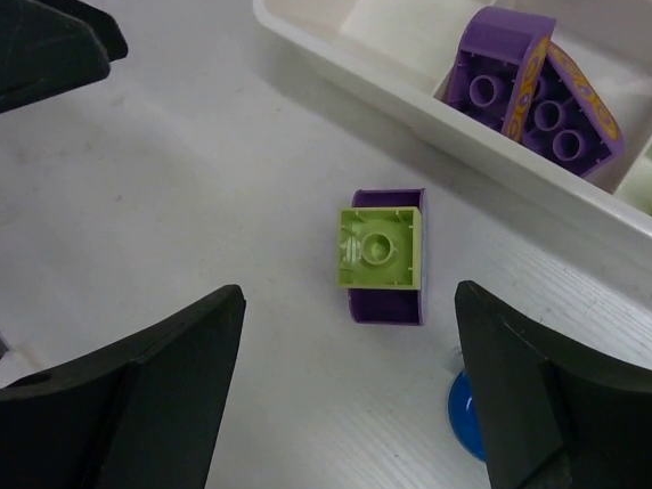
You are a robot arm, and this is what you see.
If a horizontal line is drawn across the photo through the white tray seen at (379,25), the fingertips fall below it.
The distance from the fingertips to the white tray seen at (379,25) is 17 cm.
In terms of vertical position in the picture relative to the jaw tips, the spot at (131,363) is further down.
